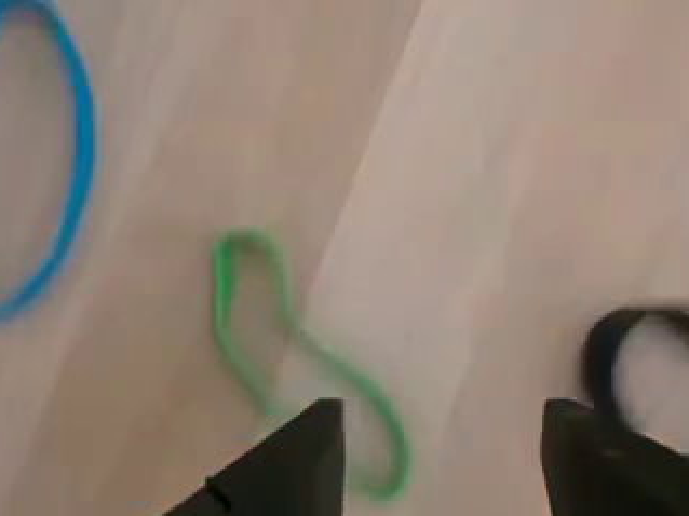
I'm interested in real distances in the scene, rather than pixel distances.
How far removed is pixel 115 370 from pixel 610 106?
157 millimetres

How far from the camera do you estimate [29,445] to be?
0.160 meters

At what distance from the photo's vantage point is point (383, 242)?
186mm

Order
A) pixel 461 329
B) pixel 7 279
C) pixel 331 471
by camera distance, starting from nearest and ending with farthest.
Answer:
pixel 331 471
pixel 7 279
pixel 461 329

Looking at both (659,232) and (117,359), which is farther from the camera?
(659,232)

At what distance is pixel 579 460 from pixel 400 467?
9.8 cm

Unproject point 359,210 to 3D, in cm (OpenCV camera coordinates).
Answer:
(0.4, -1.2, 18.6)

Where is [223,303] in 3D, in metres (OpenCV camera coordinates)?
(-0.030, 0.011, 0.174)

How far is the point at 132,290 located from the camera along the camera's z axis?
6.69 inches

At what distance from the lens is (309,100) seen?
18.7 cm

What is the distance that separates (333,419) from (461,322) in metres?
0.099

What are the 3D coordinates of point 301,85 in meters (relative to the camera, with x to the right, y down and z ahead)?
(-0.011, -0.045, 0.187)

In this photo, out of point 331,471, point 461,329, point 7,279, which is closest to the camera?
point 331,471

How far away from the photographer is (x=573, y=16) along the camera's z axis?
0.210 m

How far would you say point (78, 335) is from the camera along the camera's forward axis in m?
0.166

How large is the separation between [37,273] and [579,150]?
0.149 metres

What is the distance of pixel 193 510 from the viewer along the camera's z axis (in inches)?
2.70

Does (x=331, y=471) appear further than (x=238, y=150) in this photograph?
No

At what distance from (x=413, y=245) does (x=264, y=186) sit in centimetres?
4.2

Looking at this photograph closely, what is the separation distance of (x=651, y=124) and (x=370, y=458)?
13.1 centimetres

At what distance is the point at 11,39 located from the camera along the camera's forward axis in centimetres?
17.1

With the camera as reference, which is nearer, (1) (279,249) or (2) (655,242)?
(1) (279,249)

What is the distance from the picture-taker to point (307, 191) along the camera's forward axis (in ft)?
0.602
